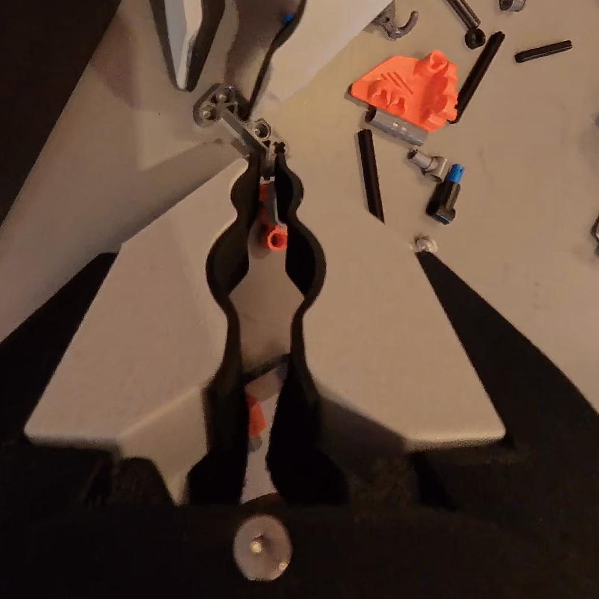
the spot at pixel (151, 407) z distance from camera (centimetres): 7.0
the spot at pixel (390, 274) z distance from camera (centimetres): 9.2
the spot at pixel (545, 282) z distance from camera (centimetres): 22.4
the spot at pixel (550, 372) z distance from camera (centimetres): 7.9
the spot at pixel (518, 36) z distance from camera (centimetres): 20.3
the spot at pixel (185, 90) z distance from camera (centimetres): 14.9
